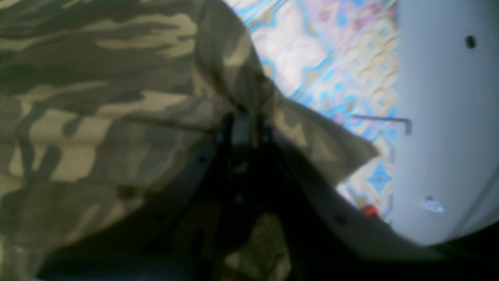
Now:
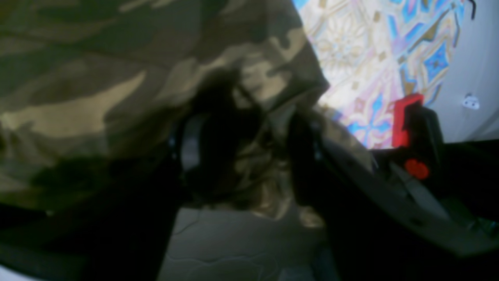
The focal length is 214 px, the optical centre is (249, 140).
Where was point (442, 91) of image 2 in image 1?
[396, 199]
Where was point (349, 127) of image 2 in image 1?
hidden
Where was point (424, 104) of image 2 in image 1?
[380, 215]
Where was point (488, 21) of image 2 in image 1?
[416, 138]
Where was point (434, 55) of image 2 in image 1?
[374, 172]
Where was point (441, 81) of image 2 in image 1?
[392, 192]
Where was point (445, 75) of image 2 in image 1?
[394, 186]
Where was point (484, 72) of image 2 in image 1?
[434, 176]
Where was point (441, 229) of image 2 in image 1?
on the gripper
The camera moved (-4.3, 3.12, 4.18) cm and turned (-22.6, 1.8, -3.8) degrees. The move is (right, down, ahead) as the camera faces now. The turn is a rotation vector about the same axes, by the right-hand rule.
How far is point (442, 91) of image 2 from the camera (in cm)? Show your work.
In image 1: (396, 199)
Lens distortion: small
Without the rotation = (396, 199) rotated by (22.6, -1.8, 3.8) degrees = (380, 122)
Parallax in x = 380 - 442 = -62 px
Pixels from centre = 380 - 249 = 131 px
Depth = (focal length * move right - pixels from centre * move ahead) / parallax = (214 * (-4.3) - 131 * 4.18) / (-62) = (-920.2 - 547.58) / (-62) = -1467.78 / (-62) = 23.7 cm
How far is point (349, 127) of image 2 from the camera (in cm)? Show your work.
In image 1: hidden, so can't triangulate
Depth ~ 20.3 cm
